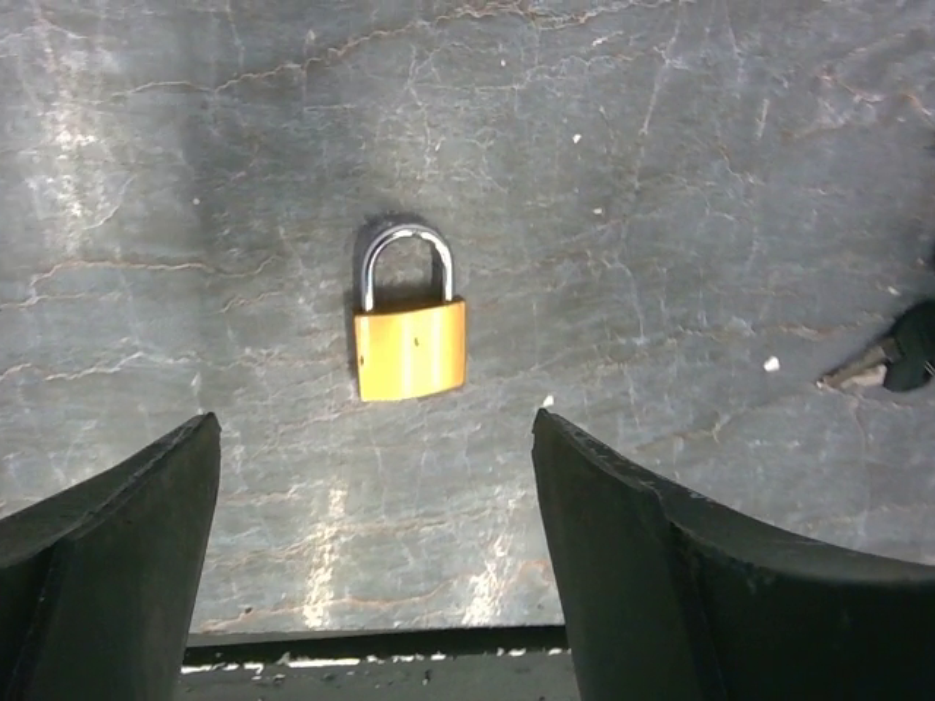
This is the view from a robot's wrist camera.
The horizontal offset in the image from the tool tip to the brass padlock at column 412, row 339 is 11 millimetres right.
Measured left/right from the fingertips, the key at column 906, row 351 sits 219 millimetres right.
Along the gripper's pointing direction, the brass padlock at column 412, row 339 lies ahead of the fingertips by 50 millimetres.
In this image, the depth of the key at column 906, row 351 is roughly 261 millimetres.
